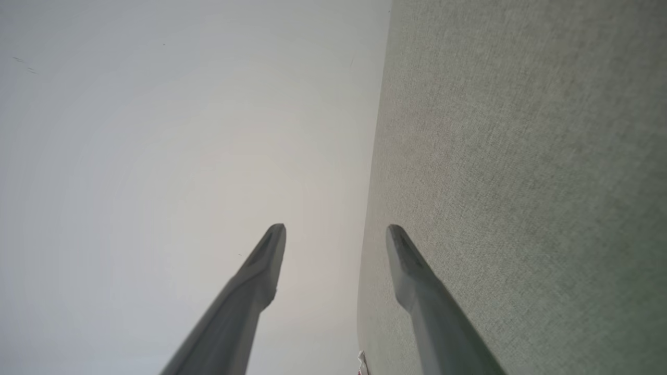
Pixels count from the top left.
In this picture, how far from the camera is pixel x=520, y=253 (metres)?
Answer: It's about 0.13 m away.
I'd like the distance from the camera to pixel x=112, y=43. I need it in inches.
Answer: Around 16 in.
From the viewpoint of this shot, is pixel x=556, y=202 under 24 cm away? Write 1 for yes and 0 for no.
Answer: 1
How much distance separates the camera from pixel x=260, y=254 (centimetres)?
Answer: Its depth is about 9 cm.
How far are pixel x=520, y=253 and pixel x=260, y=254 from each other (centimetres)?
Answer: I'd say 13 cm.
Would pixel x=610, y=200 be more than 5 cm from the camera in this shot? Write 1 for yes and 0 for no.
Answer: 1
